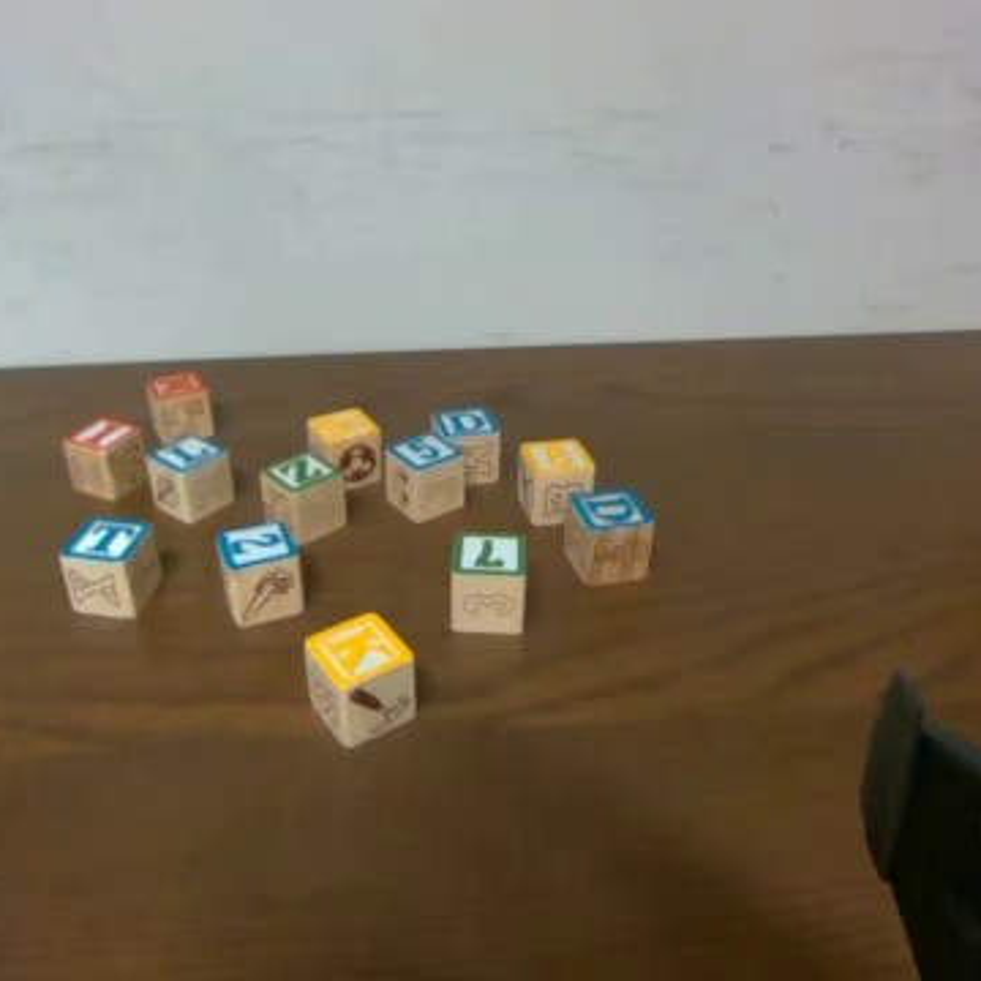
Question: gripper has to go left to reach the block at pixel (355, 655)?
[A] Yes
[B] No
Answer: [A] Yes

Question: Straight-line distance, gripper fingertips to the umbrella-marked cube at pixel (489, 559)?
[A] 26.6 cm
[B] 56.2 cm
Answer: [A] 26.6 cm

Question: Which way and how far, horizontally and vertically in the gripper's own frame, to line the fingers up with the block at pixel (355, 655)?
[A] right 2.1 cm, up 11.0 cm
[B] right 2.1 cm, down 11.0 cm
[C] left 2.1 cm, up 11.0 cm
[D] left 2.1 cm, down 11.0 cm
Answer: [D] left 2.1 cm, down 11.0 cm

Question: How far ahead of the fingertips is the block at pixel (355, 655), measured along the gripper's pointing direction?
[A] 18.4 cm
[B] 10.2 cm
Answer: [A] 18.4 cm

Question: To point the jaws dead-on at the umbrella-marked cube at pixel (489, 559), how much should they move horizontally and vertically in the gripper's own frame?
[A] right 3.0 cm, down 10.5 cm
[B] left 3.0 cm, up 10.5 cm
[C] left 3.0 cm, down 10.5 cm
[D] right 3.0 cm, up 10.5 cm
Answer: [A] right 3.0 cm, down 10.5 cm

